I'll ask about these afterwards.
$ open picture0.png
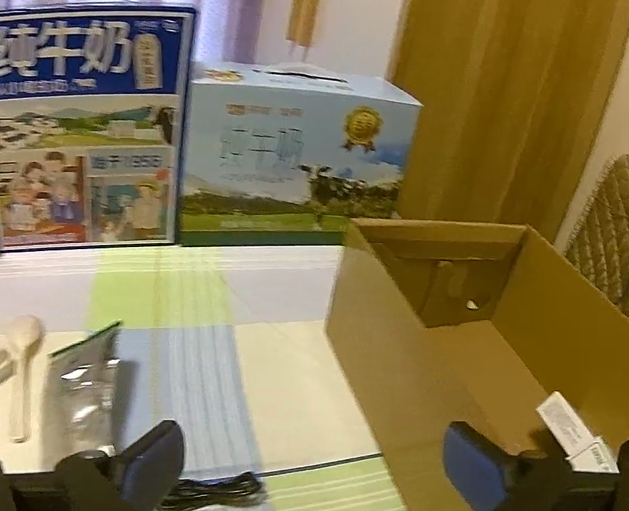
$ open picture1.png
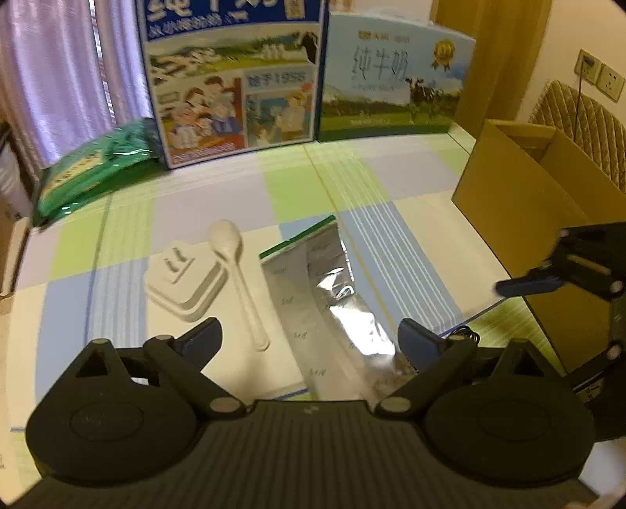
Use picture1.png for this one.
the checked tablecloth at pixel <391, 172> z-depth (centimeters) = 39.0
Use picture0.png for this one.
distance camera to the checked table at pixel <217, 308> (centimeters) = 50.8
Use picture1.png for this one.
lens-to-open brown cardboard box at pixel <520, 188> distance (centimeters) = 24.6
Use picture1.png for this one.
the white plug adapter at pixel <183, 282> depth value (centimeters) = 23.0
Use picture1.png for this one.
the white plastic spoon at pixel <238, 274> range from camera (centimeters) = 26.5
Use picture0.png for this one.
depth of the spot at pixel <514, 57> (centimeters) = 74.8
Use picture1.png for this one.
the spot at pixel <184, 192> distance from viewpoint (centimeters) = 33.9
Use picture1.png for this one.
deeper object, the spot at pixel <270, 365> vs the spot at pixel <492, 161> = spot at pixel <492, 161>
